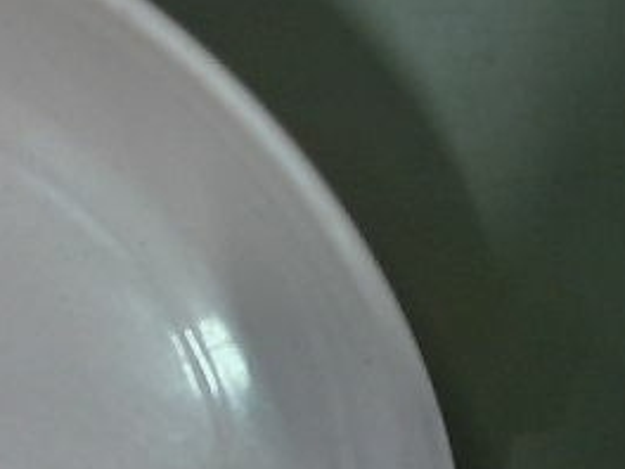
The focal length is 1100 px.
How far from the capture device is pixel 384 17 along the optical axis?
159 millimetres

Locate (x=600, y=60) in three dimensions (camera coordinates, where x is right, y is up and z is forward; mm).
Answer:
(42, 25, 158)

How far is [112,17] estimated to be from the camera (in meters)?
0.152

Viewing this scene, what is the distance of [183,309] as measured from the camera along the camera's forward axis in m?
0.170

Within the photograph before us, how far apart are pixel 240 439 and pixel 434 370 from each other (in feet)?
0.108

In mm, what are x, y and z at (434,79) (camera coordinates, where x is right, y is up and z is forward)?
(18, 23, 162)

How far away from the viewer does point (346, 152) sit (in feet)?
0.549

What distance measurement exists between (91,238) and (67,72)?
26 mm

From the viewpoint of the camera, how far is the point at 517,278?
0.563 ft

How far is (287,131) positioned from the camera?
0.548 feet

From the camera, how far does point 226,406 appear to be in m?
0.174

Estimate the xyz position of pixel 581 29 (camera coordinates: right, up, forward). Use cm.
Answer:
(3.9, 3.0, 15.7)

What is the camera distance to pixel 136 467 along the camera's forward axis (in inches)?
7.13

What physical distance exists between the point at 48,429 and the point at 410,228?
0.067m

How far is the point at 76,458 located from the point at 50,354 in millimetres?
19

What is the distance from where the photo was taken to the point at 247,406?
0.173 m

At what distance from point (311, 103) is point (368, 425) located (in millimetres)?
49
